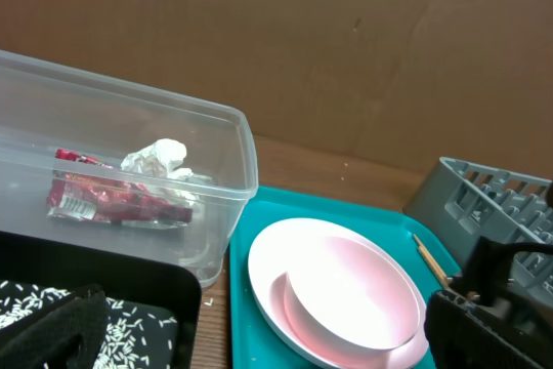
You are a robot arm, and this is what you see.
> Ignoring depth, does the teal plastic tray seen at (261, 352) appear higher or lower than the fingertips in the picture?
The teal plastic tray seen at (261, 352) is lower in the picture.
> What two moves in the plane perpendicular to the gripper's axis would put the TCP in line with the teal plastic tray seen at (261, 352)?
It's 0.2 inches to the left and 6.4 inches down.
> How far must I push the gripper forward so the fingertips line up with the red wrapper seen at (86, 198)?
Close to 5.3 inches.
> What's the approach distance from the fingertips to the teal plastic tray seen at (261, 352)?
Approximately 4.3 inches.
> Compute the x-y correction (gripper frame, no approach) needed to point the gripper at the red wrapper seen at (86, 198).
The alignment correction needed for the red wrapper seen at (86, 198) in the gripper's own frame is 5.1 inches to the left and 1.5 inches down.
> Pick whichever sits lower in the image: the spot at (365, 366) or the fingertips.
The spot at (365, 366) is lower in the image.
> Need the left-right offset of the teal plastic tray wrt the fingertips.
0.2 inches to the left, more or less.
